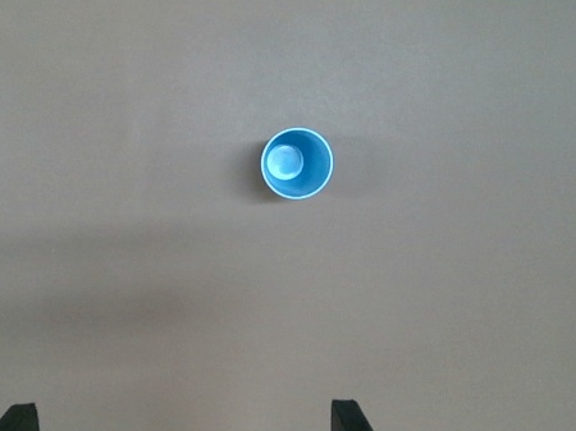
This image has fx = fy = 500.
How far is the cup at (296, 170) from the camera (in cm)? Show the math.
Real span ≈ 8.4 cm
Endpoints: (296, 128), (296, 198)
Apparent span = 198 − 128 = 70 px
Depth = focal length × real span / apparent span = 500 × 8.4 / 70 = 60.0 cm
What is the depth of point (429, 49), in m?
0.627
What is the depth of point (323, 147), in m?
0.572
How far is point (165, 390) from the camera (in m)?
0.703
